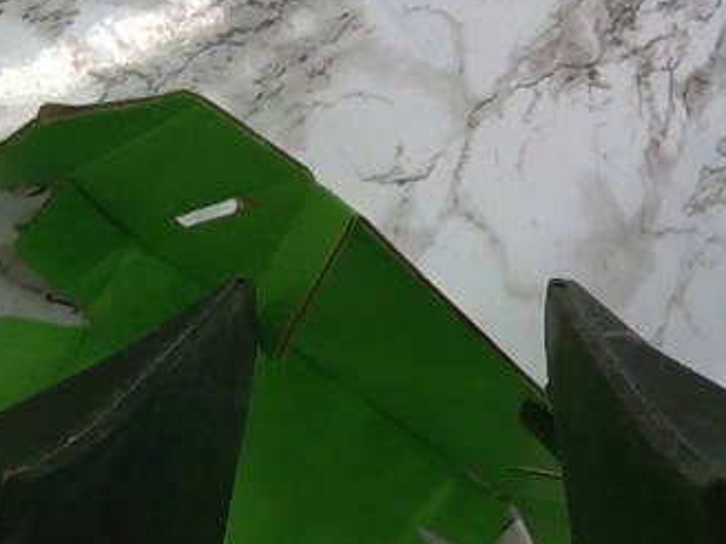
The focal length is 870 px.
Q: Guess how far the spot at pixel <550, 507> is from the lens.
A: Roughly 10.3in
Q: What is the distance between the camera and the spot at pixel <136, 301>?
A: Roughly 8.7in
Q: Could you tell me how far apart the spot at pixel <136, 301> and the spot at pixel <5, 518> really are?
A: Roughly 6.2in
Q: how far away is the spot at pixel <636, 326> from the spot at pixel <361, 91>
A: Roughly 5.9in
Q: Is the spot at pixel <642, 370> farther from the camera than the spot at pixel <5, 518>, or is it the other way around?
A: The spot at pixel <642, 370>
